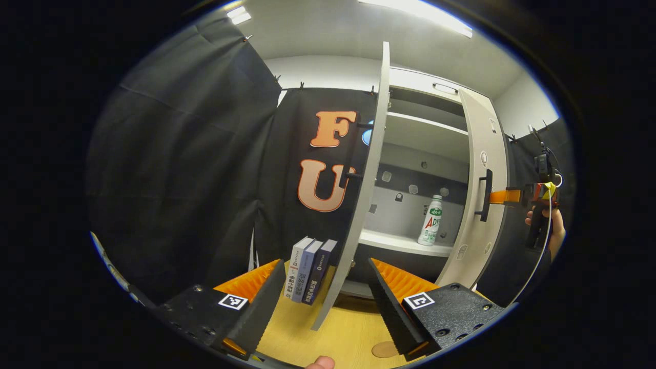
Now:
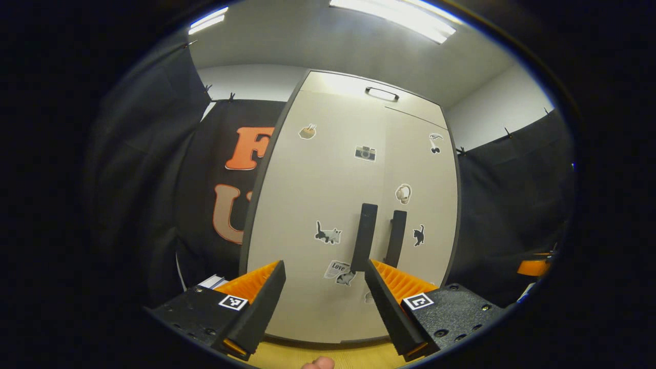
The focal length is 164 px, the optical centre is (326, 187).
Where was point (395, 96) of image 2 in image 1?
[455, 90]
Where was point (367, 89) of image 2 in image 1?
[433, 84]
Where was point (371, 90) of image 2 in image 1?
[437, 86]
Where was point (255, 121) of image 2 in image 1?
[331, 106]
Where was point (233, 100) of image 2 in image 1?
[304, 88]
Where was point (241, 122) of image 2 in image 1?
[318, 107]
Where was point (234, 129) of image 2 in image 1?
[313, 113]
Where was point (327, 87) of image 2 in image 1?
[402, 79]
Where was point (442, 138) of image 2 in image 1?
[492, 123]
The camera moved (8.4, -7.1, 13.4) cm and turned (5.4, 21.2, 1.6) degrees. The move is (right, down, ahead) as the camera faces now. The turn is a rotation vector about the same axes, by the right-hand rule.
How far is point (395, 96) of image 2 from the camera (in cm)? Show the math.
Match in image 1: (455, 90)
Lens distortion: too large to triangulate
Estimated depth ≈ 44.3 cm
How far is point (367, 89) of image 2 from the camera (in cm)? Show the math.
Match in image 1: (433, 84)
Lens distortion: too large to triangulate
Estimated depth ≈ 43.8 cm
